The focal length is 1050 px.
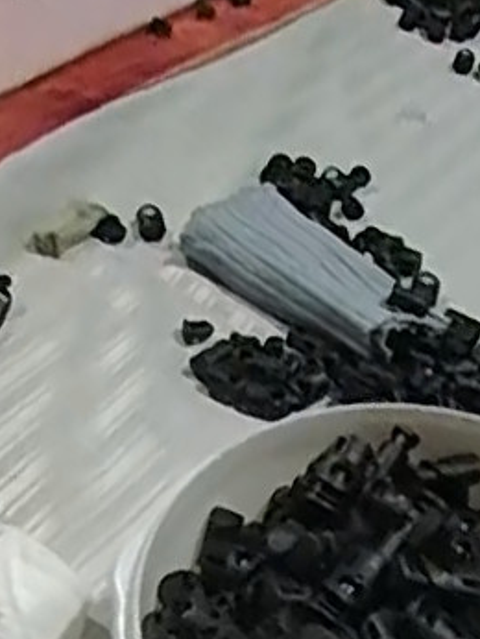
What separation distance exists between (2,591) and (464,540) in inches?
5.90

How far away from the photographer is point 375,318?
44.7 centimetres

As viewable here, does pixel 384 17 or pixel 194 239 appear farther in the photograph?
pixel 384 17

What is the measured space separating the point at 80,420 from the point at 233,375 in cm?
6.6

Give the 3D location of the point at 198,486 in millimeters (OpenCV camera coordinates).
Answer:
(-12, 50, 308)

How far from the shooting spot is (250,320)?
489mm

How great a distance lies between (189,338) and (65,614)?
0.167m

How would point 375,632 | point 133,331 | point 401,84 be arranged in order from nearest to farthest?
1. point 375,632
2. point 133,331
3. point 401,84

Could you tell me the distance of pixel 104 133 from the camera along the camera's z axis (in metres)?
0.606

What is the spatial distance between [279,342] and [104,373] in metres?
0.079

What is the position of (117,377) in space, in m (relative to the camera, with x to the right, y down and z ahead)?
(-0.052, 0.025, 0.453)

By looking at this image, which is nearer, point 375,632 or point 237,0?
point 375,632

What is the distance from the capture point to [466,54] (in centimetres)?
73.6

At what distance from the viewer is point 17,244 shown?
1.699 feet

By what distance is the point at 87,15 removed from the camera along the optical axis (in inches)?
30.73

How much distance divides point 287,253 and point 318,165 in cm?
12.0

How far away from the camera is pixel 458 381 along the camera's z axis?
1.425 ft

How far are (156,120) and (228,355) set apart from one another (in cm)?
21.0

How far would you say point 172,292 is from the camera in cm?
50.6

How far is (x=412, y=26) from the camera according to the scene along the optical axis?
2.537ft

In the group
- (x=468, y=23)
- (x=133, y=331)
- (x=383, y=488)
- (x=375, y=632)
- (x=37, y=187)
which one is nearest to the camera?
(x=375, y=632)

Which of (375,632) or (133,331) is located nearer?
(375,632)

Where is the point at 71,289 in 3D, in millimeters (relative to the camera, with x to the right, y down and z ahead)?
(-80, -13, 509)
